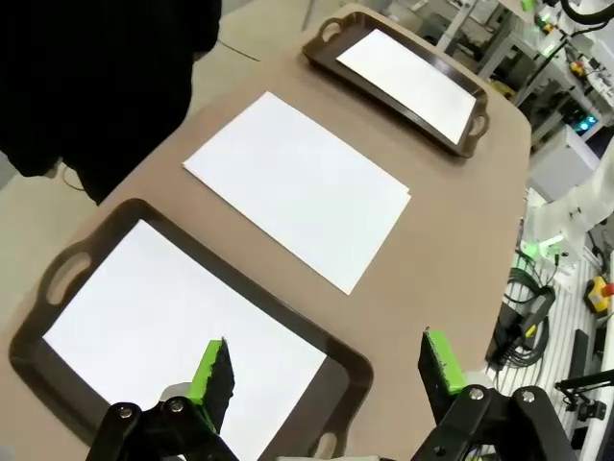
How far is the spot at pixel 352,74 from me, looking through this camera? 64.4 cm
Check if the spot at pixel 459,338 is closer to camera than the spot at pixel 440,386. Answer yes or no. no
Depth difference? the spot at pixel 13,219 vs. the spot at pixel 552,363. 49.8 cm
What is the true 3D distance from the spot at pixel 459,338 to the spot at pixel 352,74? 52.4 cm
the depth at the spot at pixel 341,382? 40.8 cm
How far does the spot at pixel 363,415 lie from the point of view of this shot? 40.1 cm
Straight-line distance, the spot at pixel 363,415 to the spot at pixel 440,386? 34.5 cm
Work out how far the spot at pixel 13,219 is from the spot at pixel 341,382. 156.5 cm
